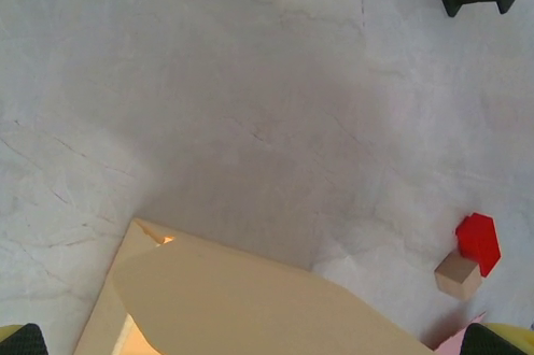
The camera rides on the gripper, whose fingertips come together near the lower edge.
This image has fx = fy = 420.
From where the picture was taken, the wooden cube at pixel (459,277) is about 40.4 cm away.
To be in line with the wooden cube at pixel (459,277), the fingertips should slide 20.3 cm to the right.
